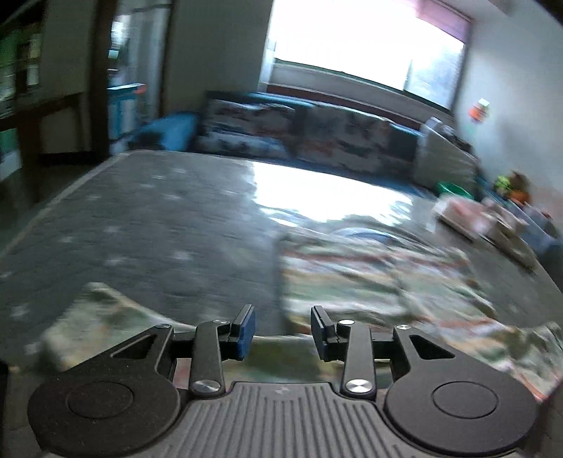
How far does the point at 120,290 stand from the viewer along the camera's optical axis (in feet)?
0.81

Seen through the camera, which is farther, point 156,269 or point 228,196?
point 228,196

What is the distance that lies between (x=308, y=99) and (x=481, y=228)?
1913 millimetres

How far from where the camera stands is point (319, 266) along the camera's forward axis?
338 millimetres

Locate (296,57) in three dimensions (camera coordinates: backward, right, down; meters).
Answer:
(-2.137, 0.136, -1.920)

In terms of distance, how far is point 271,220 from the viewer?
0.41 metres

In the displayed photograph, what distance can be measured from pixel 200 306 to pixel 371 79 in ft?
9.43

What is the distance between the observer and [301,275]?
1.042 feet

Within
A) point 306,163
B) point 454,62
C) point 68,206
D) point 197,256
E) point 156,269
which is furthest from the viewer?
point 454,62

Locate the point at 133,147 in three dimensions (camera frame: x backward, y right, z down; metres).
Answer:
(-1.157, -0.798, -0.533)

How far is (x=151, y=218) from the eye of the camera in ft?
1.18

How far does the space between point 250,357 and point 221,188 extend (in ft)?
1.10

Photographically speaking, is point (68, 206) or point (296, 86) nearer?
point (68, 206)

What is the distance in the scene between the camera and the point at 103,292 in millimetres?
226

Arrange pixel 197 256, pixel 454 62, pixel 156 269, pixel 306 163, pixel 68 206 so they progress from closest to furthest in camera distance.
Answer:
pixel 156 269 < pixel 197 256 < pixel 68 206 < pixel 306 163 < pixel 454 62

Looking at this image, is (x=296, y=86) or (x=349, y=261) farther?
(x=296, y=86)

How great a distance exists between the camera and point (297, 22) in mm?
1900

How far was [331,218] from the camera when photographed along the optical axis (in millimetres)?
443

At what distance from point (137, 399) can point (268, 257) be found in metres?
0.29

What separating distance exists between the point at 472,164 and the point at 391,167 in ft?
2.59

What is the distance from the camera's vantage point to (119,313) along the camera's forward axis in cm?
21.8

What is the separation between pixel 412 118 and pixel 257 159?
1.84m

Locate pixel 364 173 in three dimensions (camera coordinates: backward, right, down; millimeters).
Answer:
(-1729, 566, -519)
